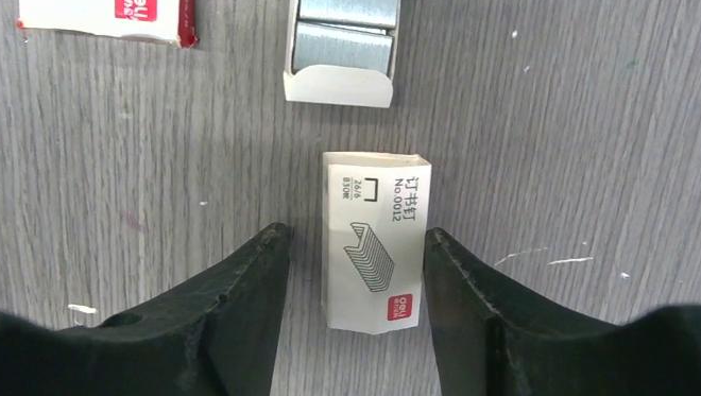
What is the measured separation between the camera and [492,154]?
0.499ft

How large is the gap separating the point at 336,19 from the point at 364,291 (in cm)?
7.9

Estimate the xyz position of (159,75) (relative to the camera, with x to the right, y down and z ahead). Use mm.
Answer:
(-55, -35, 133)

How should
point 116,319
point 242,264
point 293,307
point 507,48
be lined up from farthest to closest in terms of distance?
1. point 293,307
2. point 507,48
3. point 242,264
4. point 116,319

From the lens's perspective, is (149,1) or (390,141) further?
(390,141)

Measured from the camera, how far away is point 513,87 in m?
0.145

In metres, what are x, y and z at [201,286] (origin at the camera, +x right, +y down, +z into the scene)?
(-0.030, 0.018, 0.095)

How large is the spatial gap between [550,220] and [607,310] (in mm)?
49

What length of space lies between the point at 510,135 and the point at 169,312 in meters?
0.117

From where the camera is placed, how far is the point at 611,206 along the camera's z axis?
164mm

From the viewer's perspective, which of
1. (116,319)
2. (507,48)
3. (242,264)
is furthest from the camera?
(507,48)

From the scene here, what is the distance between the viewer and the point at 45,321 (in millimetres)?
153

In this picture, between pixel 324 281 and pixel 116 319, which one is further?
pixel 324 281

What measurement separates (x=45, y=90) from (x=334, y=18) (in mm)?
85

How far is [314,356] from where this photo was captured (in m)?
0.170

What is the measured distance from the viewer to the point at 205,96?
136mm

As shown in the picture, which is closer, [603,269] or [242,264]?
[242,264]

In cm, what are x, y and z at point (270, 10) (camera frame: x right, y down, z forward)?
(-2.3, -5.4, 13.0)

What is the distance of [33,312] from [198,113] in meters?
0.086

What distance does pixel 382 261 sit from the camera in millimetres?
138

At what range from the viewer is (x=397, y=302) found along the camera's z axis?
14.3cm

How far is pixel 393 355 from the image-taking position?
173 mm

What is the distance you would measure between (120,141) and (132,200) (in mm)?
18
